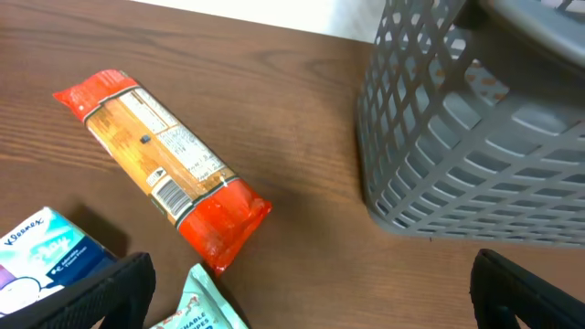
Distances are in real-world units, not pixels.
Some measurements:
(1) What distance separates pixel (94, 232) from pixel (91, 251)?
Solution: 6.8 cm
(2) How distant is pixel (536, 206) from pixel (31, 191)?
Solution: 49.9 cm
(3) How far is pixel (414, 217) located from pixel (390, 100)?
Solution: 12.0 cm
(4) Need the closer of pixel (94, 232) and pixel (551, 46) to the camera.
Solution: pixel (551, 46)
(5) Work out how far pixel (390, 100) is from the camera's viewpoint.
Solution: 28.6 cm
(6) Need depth of pixel (414, 217) from the camera.
Solution: 30.0 cm
(7) camera-to-pixel (31, 191) minus camera-to-pixel (536, 206)?
Solution: 7.2 cm
